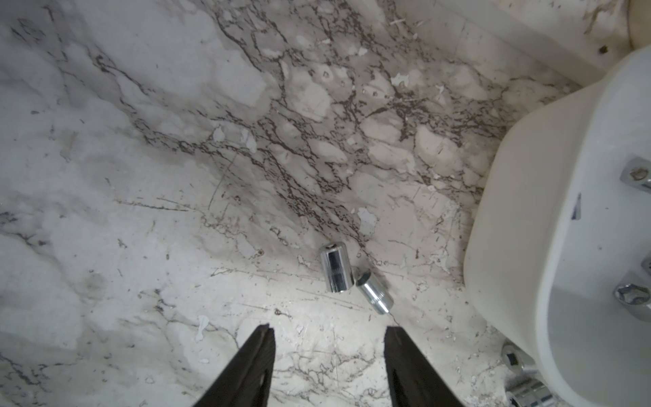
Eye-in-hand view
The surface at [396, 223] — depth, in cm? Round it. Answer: About 16 cm.
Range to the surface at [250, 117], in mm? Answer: About 141 mm.
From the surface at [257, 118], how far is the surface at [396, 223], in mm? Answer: About 111 mm.
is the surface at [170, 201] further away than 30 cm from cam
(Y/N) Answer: N.
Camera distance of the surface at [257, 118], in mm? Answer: About 142 mm.
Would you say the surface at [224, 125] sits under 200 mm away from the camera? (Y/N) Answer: Y.
